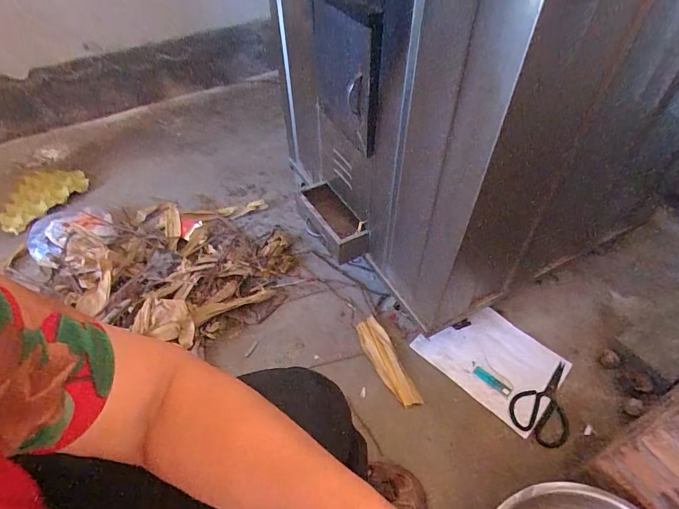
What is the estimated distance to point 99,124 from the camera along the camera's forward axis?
133.3cm

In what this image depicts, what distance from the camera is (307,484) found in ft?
0.782

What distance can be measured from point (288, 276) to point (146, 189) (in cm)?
56.8

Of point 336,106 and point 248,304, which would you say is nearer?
point 336,106

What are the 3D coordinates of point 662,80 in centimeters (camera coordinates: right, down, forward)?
(44.1, -23.8, 53.7)

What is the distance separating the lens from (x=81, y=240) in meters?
0.929

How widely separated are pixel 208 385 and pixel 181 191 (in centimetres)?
95.9

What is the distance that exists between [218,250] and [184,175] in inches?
13.58

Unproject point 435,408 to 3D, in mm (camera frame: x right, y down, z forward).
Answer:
(184, 296, 755)

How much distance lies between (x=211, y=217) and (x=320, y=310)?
0.398m

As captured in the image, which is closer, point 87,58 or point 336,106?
point 336,106

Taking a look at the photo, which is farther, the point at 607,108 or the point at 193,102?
the point at 193,102

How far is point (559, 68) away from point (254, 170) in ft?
2.787

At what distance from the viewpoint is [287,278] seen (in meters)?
0.935

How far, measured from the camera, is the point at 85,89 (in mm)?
1253

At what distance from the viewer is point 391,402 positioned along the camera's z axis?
2.498ft

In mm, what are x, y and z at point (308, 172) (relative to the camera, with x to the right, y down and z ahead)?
(-80, -208, 1002)

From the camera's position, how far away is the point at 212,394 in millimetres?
290

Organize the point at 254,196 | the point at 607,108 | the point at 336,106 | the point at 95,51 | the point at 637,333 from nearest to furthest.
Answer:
the point at 607,108
the point at 336,106
the point at 637,333
the point at 254,196
the point at 95,51

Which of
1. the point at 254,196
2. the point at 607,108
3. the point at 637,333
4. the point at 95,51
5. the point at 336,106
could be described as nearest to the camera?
the point at 607,108

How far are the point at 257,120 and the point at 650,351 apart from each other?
1.146 metres

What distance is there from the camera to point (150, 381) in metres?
0.291

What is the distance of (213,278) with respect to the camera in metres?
0.921
